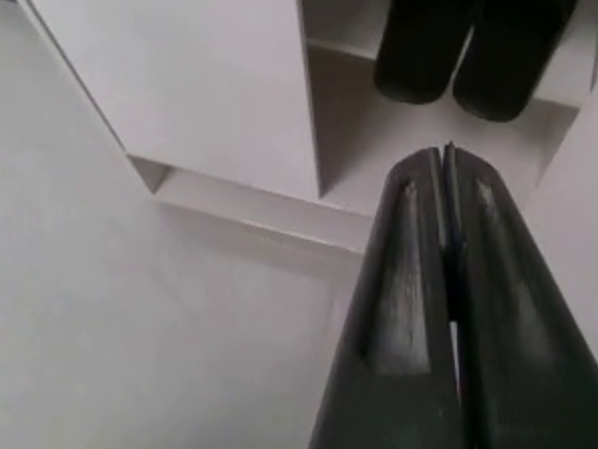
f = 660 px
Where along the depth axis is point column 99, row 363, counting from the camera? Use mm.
948

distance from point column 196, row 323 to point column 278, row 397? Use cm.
15.3

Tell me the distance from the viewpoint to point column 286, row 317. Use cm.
93.2

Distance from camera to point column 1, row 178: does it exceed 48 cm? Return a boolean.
True

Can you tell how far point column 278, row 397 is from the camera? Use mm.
902

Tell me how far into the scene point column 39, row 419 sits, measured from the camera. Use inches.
36.9

